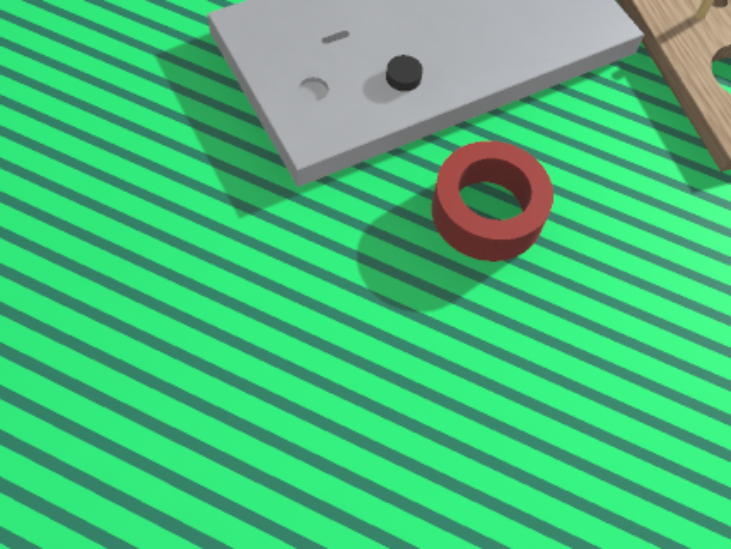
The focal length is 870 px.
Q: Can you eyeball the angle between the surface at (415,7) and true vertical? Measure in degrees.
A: 90°
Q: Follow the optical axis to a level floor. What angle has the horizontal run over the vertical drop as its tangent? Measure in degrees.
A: 28°
